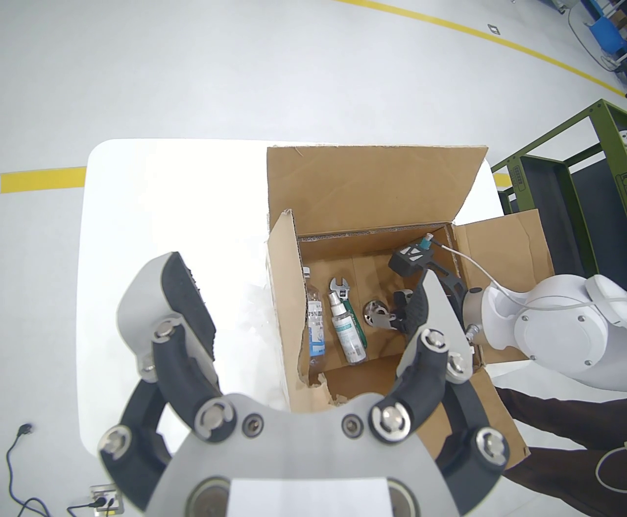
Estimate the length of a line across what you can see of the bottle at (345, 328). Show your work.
Actual size ≈ 14.2 cm
Opposite edges: (331, 292), (359, 362)
Apparent size = √((359 - 331)² + (362 - 292)²) = 75 px
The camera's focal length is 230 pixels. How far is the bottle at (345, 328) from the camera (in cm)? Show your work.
Depth = focal length · actual size / apparent size = 230 · 14.2 / 75 = 43.5 cm
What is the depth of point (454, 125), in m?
1.55
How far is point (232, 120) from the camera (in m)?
1.21
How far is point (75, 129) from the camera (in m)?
1.02
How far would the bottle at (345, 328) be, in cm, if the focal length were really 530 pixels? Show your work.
Depth = focal length · actual size / apparent size = 530 · 14.2 / 75 = 100.3 cm
